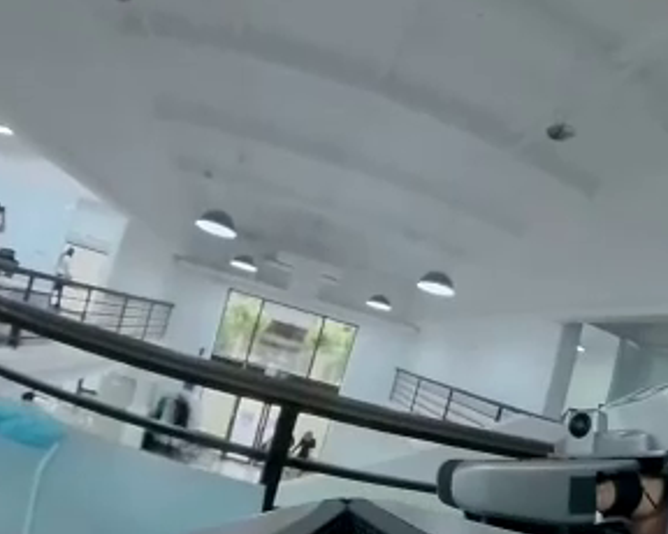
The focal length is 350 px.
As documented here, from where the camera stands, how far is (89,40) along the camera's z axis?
2.824 metres

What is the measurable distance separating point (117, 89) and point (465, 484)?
482.2 centimetres

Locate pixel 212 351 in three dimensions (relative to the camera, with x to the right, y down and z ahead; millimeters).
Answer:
(-2430, 1636, 6609)

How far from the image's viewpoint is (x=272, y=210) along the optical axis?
618.6 cm

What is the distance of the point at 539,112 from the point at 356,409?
315.7 centimetres

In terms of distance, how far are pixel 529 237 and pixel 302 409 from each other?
4637mm

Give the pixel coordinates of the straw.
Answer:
(28, 509)

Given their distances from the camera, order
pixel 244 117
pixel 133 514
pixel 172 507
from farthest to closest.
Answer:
pixel 244 117
pixel 172 507
pixel 133 514

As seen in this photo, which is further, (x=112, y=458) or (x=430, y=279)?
(x=430, y=279)

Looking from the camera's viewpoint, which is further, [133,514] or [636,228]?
[636,228]

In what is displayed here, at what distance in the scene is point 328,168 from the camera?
4804 mm

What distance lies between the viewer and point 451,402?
5326 mm

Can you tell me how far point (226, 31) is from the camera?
3.046 meters

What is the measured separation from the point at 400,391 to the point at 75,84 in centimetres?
660.6

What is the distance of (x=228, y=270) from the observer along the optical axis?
22.328 feet

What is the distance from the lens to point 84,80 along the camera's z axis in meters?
3.085

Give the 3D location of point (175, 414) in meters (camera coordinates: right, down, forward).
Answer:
(-3.379, 3.010, 6.584)

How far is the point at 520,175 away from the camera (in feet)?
12.299
